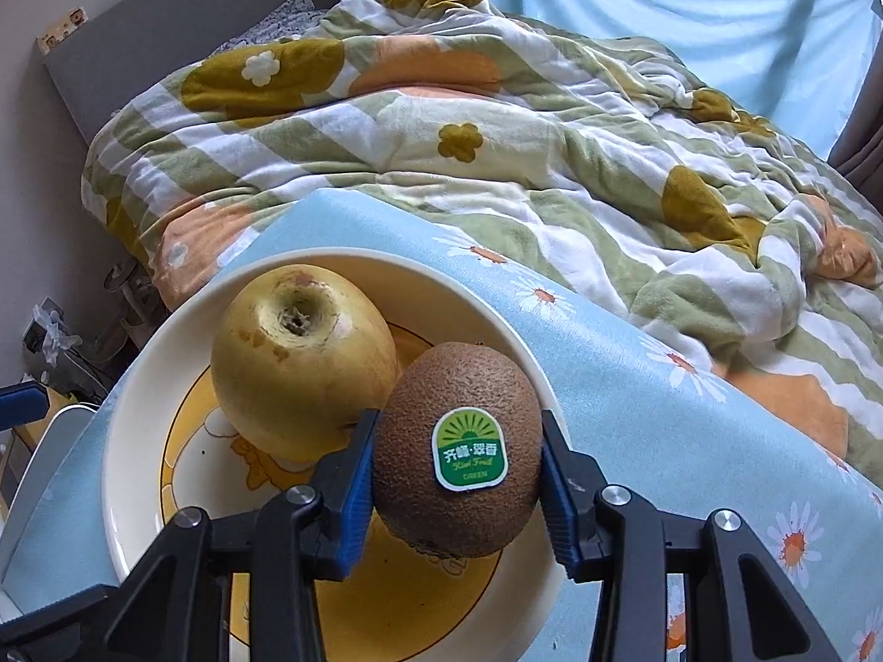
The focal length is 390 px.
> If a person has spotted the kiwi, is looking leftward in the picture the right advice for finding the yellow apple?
yes
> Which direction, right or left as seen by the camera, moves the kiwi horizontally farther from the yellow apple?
right
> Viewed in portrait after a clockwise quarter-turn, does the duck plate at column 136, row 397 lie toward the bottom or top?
top
